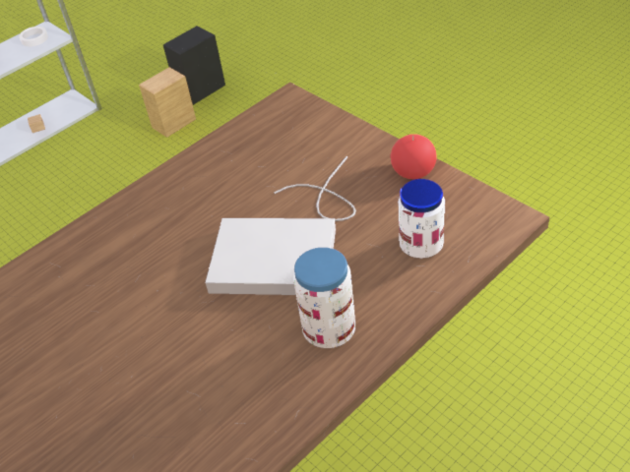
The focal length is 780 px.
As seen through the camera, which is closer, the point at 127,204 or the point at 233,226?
the point at 233,226

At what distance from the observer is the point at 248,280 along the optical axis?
4.088ft

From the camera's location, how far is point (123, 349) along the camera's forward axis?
3.967 ft

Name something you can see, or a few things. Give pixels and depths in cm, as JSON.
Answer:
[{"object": "box", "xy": [264, 253], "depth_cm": 128.5}, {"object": "jar", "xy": [421, 218], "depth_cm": 121.0}]

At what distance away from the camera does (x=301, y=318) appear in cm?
115.0

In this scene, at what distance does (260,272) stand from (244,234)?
0.095m

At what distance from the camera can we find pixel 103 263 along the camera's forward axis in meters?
1.345

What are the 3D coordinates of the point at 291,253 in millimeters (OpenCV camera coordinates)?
(-38, 28, 1279)

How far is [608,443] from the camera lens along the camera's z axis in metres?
1.910

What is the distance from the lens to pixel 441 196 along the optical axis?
1.209m

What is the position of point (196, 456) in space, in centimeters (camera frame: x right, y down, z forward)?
(-16.2, 30.3, 106.8)

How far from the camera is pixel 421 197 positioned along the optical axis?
3.972 ft

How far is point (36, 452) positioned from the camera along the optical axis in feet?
3.597

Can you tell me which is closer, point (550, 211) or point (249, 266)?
point (249, 266)

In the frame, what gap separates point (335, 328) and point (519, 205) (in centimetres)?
42.9

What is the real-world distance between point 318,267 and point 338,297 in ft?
0.163

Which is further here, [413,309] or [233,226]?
[233,226]

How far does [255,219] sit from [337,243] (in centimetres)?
14.7
